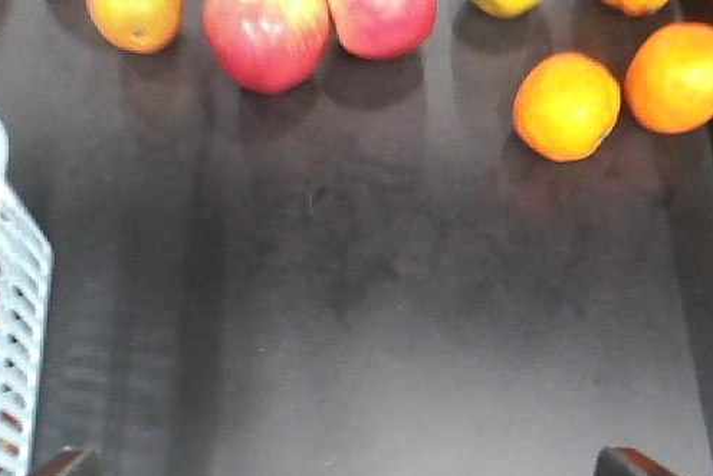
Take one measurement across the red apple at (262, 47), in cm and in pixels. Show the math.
Actual size ≈ 8.5 cm
Endpoints: (212, 47), (325, 47)
Apparent size = 325 − 212 = 113 px
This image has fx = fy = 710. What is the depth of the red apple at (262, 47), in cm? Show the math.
Distance = focal length × actual size ÷ apparent size = 710 × 8.5 ÷ 113 = 53.4 cm
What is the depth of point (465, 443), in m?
0.48
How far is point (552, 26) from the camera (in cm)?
60.1
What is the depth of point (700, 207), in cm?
53.7
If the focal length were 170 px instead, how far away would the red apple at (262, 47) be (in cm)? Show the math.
Distance = focal length × actual size ÷ apparent size = 170 × 8.5 ÷ 113 = 12.8 cm
